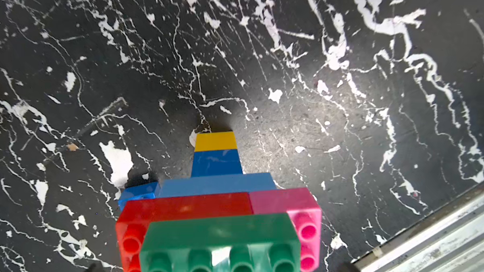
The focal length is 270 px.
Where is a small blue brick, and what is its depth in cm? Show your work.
Location: (219, 162)
Edge pixels: (192, 164), (239, 161)
Size in the image = sqrt((239 - 192)^2 + (164 - 161)^2) = 47 px
Physical size ≈ 3.3 cm
Depth = focal length * physical size / size in the image = 270 * 3.3 / 47 = 19.0 cm
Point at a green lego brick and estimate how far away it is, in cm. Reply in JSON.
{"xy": [219, 266], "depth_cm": 10.4}
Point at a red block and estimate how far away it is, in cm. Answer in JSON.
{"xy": [141, 212], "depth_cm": 12.9}
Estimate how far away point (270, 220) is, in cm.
11.6
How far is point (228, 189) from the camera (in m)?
0.143
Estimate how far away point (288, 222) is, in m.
0.114
